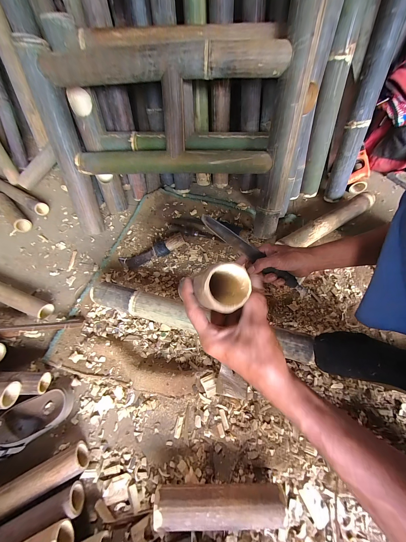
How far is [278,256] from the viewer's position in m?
0.40

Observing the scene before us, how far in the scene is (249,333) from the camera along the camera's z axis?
234mm

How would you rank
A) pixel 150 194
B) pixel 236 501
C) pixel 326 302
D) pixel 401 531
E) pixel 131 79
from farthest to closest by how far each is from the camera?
pixel 150 194
pixel 326 302
pixel 131 79
pixel 236 501
pixel 401 531

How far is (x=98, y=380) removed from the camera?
0.53 metres

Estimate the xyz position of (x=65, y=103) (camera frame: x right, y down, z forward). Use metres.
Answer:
(-0.372, -0.453, 0.546)

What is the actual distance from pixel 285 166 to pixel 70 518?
0.93 m

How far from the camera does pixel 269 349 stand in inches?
8.83

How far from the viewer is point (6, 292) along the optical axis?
62.3 centimetres

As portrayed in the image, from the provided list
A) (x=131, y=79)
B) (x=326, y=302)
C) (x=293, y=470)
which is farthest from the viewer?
(x=326, y=302)

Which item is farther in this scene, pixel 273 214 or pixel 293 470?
pixel 273 214

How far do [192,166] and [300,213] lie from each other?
1.489ft

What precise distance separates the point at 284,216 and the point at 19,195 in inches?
42.20

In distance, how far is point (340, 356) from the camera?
405mm

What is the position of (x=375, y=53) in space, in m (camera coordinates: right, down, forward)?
(0.447, -0.565, 0.524)

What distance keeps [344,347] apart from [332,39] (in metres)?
0.72

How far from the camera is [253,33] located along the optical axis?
18.32 inches

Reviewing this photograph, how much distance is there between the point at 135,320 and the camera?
60.2cm

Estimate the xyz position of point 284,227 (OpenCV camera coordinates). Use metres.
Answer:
(0.290, -0.156, 0.723)

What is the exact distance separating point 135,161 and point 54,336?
1.859 ft

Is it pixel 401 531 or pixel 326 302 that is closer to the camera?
pixel 401 531

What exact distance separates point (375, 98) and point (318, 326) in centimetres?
67.9

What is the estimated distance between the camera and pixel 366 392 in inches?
19.20

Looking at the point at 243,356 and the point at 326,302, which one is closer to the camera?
the point at 243,356
